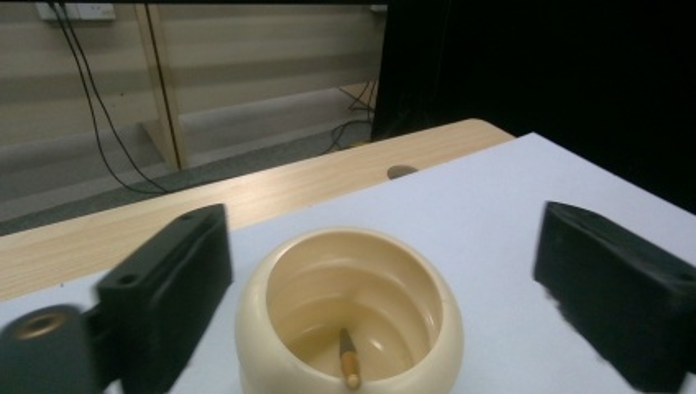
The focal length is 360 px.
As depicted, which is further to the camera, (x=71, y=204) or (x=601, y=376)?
(x=71, y=204)

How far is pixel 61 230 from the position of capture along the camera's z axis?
0.314 m

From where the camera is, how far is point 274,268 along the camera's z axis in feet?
0.527

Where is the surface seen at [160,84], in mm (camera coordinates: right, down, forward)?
(-648, -388, 1217)

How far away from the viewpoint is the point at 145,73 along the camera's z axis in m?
1.168

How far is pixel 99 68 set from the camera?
3.530 feet

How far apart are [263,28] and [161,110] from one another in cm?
48.6

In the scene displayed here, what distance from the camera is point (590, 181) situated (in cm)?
45.5

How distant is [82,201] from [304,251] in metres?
1.433

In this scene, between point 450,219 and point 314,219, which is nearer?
point 314,219

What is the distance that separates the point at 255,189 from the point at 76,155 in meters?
1.221

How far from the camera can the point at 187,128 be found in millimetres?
1488

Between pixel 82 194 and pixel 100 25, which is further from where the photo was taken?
pixel 82 194

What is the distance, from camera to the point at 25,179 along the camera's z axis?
3.913ft

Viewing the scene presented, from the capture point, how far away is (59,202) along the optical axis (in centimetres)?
122.4

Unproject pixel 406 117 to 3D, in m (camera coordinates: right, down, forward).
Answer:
(0.244, -0.339, 1.511)

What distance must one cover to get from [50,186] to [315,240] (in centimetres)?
147.3

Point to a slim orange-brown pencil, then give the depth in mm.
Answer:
[350,361], 127 mm
